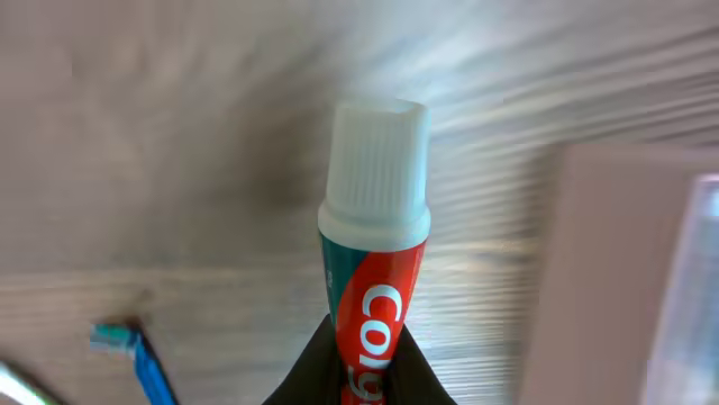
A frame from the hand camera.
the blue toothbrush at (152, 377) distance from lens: 22.8 cm
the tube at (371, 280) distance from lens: 6.3 cm
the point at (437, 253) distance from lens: 21.9 cm
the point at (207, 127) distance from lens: 19.6 cm
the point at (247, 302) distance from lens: 22.3 cm
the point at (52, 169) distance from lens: 19.9 cm
